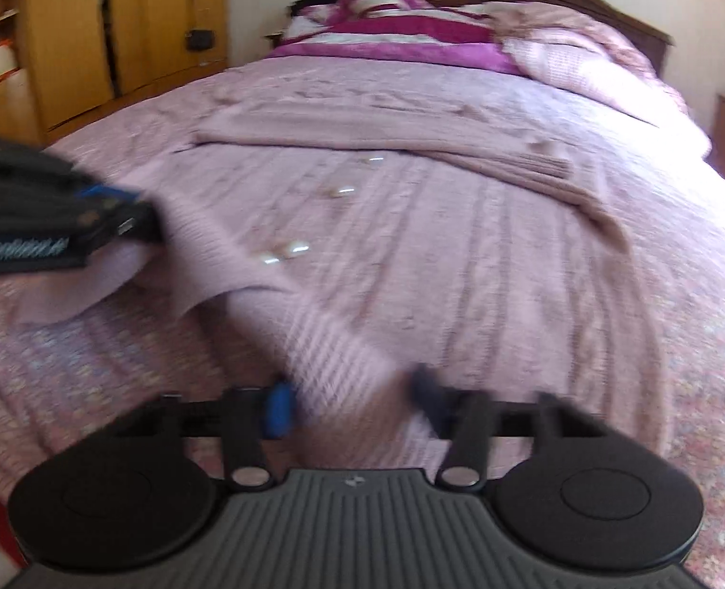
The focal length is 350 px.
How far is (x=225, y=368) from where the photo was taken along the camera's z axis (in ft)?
0.473

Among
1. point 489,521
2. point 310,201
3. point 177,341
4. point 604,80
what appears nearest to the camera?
point 489,521

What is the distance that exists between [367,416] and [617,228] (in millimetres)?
257

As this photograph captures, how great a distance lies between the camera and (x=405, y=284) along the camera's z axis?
0.652ft

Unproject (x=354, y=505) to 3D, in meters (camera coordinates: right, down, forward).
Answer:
(-0.001, 0.035, 0.051)

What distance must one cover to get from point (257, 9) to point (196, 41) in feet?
1.717

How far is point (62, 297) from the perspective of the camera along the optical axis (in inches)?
6.27

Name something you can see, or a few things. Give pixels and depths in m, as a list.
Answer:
- yellow wardrobe [119,42]: 1.277 m
- cardigan [405,256]: 0.214 m

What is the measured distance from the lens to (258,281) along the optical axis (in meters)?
0.136

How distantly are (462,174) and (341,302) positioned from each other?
0.184m

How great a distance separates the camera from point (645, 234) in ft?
0.850

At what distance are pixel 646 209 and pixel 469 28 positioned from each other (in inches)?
59.88

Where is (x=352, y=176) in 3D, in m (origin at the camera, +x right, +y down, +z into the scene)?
(-0.008, -0.094, 0.276)

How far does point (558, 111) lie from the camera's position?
0.646 metres

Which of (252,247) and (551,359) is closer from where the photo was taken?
(551,359)

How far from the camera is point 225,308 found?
0.444 ft

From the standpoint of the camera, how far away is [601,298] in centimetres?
19.4

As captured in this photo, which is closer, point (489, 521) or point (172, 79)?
point (489, 521)
